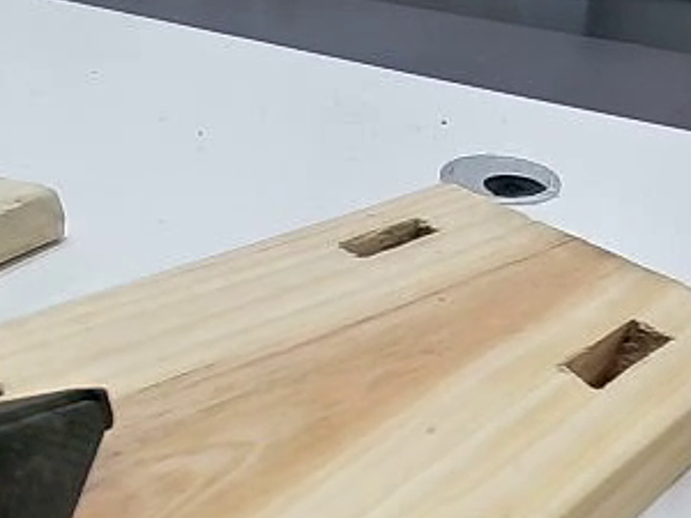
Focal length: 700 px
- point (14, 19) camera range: 55.4 cm.
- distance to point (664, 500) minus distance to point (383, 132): -22.3 cm.
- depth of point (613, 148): 36.5 cm.
